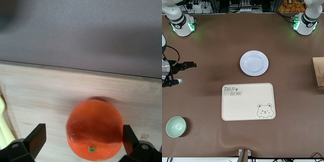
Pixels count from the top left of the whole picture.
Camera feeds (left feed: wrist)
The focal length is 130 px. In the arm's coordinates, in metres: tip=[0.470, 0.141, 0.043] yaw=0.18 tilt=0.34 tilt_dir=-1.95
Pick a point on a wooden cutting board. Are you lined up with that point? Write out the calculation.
Wooden cutting board: at (85, 91)
Going straight down, the gripper lands at: (84, 131)
Gap right in the picture ≈ -0.006 m
Gap up in the picture ≈ 0.039 m
Picture right, in the arm's axes = (cos(yaw), sin(yaw)) = (cos(0.18), sin(0.18)) = (0.984, 0.179)
Picture up, in the arm's axes = (-sin(yaw), cos(yaw)) = (-0.179, 0.984)
Move = gap right × picture right + gap up × picture up = -0.006 × (0.984, 0.179) + 0.039 × (-0.179, 0.984) = (-0.013, 0.037) m
Target = tip + move = (0.470, 0.141) + (-0.013, 0.037) = (0.457, 0.178) m
Distance to move = √((-0.013)² + 0.037²) = 0.039 m
Lined up (within 0.02 m)? 0.039 ≥ 0.02, so no
